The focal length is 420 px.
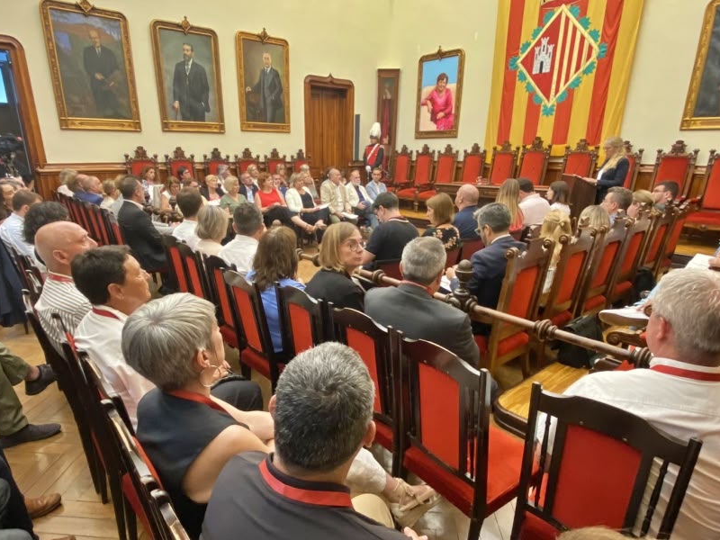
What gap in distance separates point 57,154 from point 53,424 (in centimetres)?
557

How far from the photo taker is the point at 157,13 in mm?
6678

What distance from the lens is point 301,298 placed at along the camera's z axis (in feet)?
6.08

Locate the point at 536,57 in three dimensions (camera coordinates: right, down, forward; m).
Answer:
(2.91, -3.53, 7.18)

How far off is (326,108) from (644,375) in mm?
8880

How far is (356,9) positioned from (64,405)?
894cm

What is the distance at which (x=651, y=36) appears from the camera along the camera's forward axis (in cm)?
620

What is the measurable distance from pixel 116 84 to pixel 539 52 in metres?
6.82

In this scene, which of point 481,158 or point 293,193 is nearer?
point 293,193

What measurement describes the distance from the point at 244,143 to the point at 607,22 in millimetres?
6153

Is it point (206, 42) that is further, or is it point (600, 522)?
point (206, 42)

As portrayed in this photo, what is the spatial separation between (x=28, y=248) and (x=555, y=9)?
7753mm

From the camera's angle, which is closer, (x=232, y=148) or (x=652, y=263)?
(x=652, y=263)

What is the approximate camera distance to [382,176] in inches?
361

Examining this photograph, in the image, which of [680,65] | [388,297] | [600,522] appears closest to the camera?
[600,522]

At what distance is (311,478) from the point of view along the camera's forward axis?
770 mm

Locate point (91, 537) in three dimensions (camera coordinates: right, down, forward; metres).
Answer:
(-1.07, 1.06, 1.63)

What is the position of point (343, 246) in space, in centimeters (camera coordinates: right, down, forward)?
(-9, -12, 220)

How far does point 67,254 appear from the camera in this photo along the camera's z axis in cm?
195

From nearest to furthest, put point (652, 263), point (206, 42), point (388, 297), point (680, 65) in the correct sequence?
point (388, 297)
point (652, 263)
point (680, 65)
point (206, 42)

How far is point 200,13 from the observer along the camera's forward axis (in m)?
7.04

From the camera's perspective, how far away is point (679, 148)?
19.9 feet

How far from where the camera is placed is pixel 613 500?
3.48 ft
